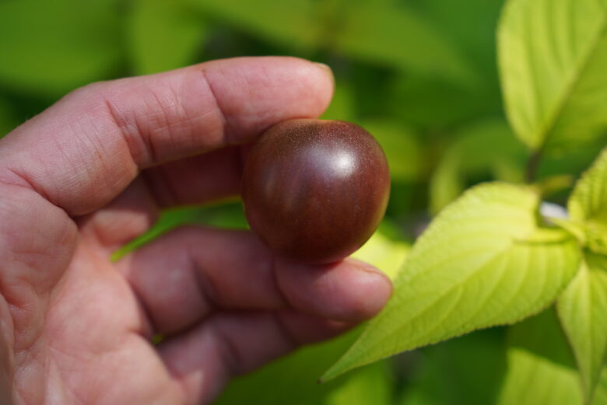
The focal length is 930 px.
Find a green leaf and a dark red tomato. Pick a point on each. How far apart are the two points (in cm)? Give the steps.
Green leaf: pixel (469, 274), depth ~ 21.4 cm
Dark red tomato: pixel (315, 188), depth ~ 20.5 cm
Difference across the image ~ 4.1 cm
Depth difference = 21.4 - 20.5 = 0.9 cm
Distance = sqrt(difference across the image**2 + depth difference**2) = sqrt(4.1**2 + 0.9**2) = 4.2 cm
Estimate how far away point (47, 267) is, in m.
0.217
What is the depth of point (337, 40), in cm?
28.7
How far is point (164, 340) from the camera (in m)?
0.260
